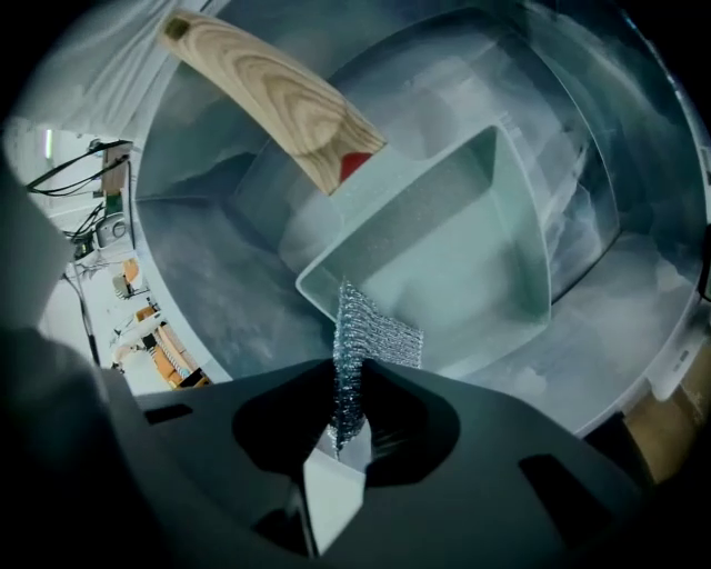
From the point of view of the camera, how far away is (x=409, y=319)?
0.546 ft

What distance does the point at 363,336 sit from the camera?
11.1 centimetres

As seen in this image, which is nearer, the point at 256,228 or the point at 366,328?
the point at 366,328

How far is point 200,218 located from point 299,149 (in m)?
0.14

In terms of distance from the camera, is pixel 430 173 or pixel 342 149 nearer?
pixel 342 149

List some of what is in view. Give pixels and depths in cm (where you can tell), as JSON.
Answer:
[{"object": "scrubber", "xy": [374, 332]}, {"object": "pan", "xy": [467, 238], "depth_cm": 11.9}]

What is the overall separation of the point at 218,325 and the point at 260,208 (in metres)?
0.13

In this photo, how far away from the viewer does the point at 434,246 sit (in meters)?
0.13

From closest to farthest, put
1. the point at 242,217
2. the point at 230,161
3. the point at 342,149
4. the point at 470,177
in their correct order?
the point at 342,149
the point at 470,177
the point at 230,161
the point at 242,217

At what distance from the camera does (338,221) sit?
0.521ft

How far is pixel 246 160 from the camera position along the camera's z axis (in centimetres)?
14.1

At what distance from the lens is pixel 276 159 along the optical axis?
14.5 centimetres

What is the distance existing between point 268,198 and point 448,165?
0.568 ft

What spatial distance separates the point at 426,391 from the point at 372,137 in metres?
0.11

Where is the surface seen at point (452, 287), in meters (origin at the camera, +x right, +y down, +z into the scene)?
(0.094, 0.009, 0.143)

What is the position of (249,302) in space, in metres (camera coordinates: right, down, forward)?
(-0.087, 0.021, 0.129)

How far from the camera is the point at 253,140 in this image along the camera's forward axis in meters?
0.13

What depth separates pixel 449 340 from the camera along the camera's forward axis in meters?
0.17
